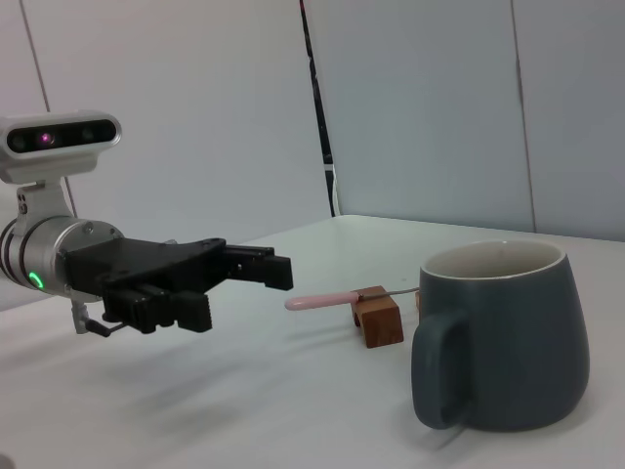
<question>Is pixel (430, 92) nearer the camera than the cup near (503, 335) is?
A. No B. Yes</question>
<answer>A.</answer>
<question>Estimate the distance that separates the spoon near (337, 296) and the cup near (503, 335).
A. 27.0cm B. 19.2cm</question>
<answer>B.</answer>
<question>Which of the spoon near (337, 296) and pixel (330, 187) is at the front, depth-wise?
A. pixel (330, 187) B. the spoon near (337, 296)</question>
<answer>B.</answer>
<question>Tell me the distance from the viewpoint to pixel (104, 93).
A. 55.3cm B. 82.0cm</question>
<answer>B.</answer>
<question>how far away is pixel (524, 47) from the camera in this shot
A. 66.6cm B. 141.4cm</question>
<answer>A.</answer>
